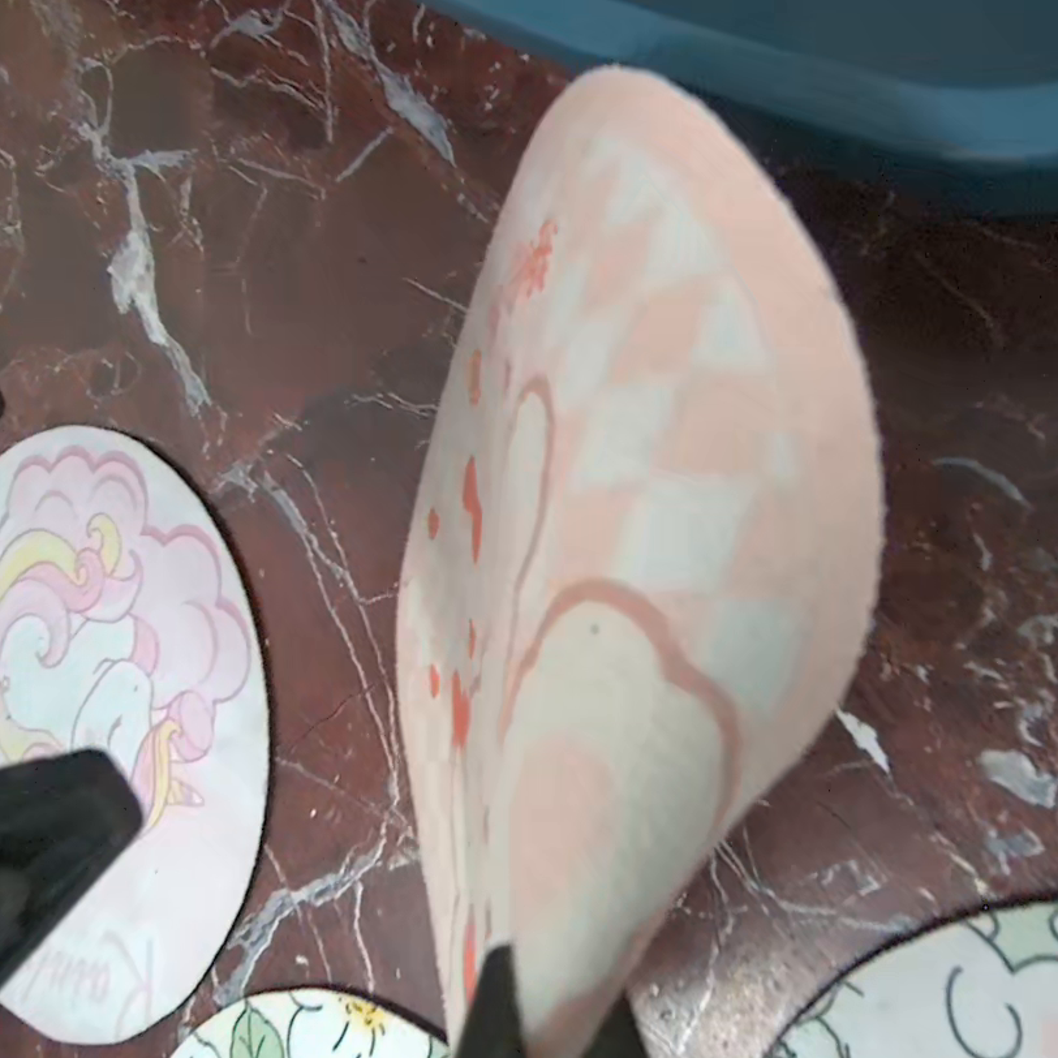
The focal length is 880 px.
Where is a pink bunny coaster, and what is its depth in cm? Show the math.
Location: (649, 532)
Edges: (522, 993), (753, 161)
Span in pixels = √((753 − 522)² + (993 − 161)²) = 863 px
True span ≈ 7.7 cm
Distance from the camera = focal length × true span ÷ span in pixels = 880 × 7.7 ÷ 863 = 7.9 cm
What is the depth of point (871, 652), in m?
0.173
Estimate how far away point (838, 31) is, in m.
0.178
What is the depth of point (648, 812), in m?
0.078
